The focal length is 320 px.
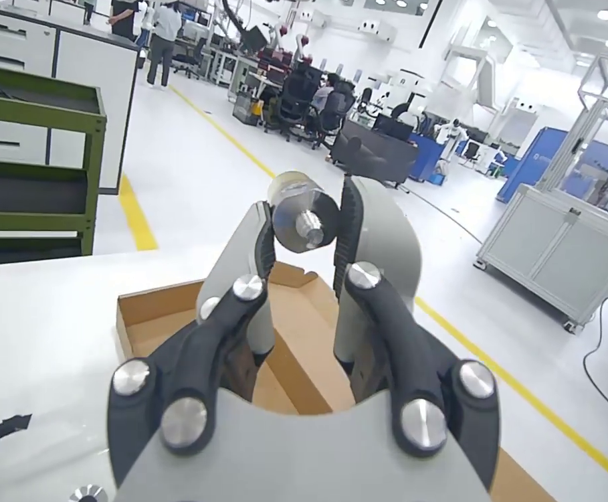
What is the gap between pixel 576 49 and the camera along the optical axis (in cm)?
507.8

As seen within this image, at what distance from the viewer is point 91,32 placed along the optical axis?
1.38 meters

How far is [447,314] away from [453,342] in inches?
9.25

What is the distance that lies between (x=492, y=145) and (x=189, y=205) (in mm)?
5831

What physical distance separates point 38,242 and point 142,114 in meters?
2.58

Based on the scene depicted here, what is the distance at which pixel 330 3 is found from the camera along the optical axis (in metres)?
5.72

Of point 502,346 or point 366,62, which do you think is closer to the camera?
point 502,346

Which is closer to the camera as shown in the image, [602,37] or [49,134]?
[49,134]

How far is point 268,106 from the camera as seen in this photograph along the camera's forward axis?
4.15 m

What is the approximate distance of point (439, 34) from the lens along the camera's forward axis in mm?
4692

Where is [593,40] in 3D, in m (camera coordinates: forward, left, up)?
(4.632, -5.110, 3.635)

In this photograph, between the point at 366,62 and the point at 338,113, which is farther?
the point at 366,62

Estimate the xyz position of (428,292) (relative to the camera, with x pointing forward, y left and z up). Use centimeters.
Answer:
(209.4, -79.5, -27.6)

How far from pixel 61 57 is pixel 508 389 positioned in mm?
2660

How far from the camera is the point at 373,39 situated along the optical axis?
537.5 centimetres

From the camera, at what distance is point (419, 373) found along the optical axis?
6.9 cm

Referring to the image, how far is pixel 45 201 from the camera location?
1.01 metres
